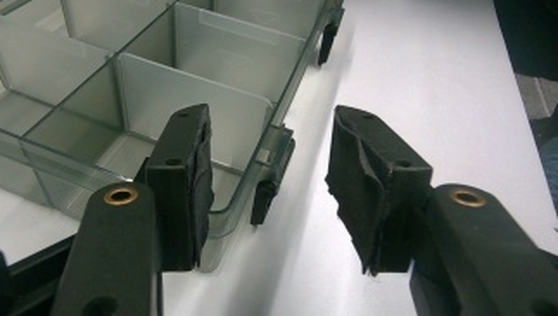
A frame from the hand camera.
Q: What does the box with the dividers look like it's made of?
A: Translucent plastic
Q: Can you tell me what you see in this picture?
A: My two black gripper fingers are open in front of a see-through divided box that sits on a white surface.
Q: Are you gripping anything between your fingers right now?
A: No, there is nothing held between my fingers.
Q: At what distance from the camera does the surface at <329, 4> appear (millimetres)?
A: Roughly 192 millimetres.
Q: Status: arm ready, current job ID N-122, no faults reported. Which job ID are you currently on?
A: My current job ID is N-122.
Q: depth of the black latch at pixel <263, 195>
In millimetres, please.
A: I'd say 132 millimetres.
